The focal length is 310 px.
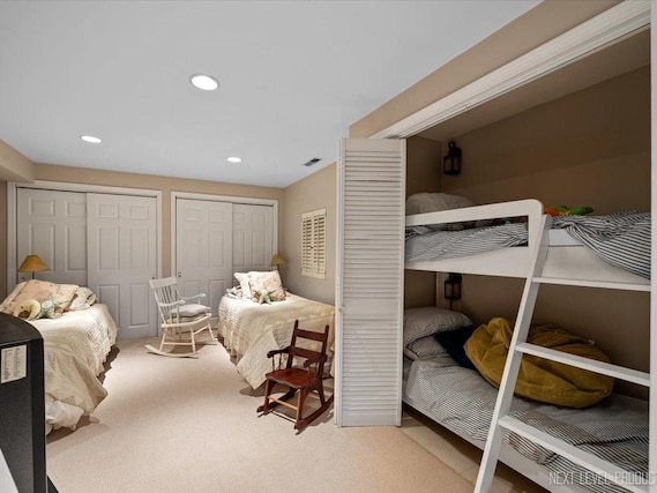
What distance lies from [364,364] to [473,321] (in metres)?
1.27

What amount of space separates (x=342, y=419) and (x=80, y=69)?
2.92m

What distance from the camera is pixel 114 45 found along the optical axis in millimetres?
1654

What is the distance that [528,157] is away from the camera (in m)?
2.59

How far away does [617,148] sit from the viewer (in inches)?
82.3

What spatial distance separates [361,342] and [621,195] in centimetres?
194

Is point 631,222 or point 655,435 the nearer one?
point 655,435

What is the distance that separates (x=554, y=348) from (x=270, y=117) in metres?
2.66

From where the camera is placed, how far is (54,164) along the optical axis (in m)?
3.83

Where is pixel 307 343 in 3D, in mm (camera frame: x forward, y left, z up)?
(2949, 205, -926)

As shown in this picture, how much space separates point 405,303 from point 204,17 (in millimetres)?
2561

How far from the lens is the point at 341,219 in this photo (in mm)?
2268

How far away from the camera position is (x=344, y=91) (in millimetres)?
2218

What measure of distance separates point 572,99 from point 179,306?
14.4ft

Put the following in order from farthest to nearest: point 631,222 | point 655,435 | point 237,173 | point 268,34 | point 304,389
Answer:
point 237,173 > point 304,389 > point 268,34 > point 631,222 > point 655,435

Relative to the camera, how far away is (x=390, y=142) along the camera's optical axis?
7.48ft

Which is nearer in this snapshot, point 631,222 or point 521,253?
point 631,222

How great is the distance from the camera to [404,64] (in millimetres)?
1902

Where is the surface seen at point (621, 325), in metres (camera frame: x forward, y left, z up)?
(2.07, -1.87, -0.50)

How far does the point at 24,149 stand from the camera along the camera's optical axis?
129 inches

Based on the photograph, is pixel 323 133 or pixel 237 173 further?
pixel 237 173

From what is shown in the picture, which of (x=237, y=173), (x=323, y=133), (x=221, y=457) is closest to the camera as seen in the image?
(x=221, y=457)

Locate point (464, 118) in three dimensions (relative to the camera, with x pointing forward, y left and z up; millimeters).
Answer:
(2670, -1145, 1084)
